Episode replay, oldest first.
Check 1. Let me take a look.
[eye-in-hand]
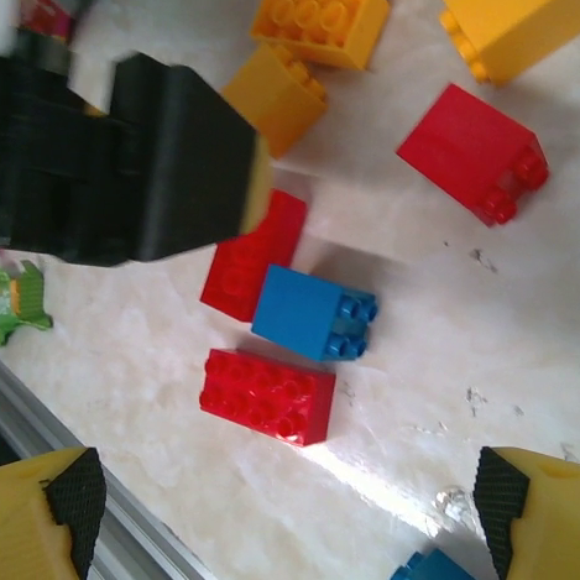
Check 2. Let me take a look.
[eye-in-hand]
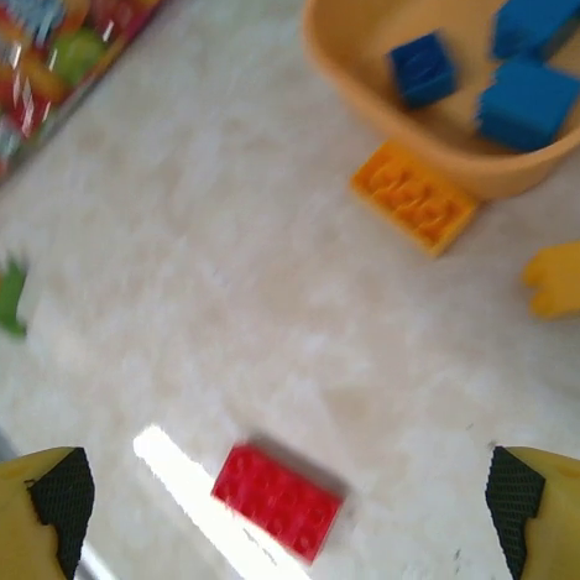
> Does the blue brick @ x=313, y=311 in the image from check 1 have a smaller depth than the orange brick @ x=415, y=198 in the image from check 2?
Yes
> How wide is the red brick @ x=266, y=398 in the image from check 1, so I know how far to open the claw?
0.034 m
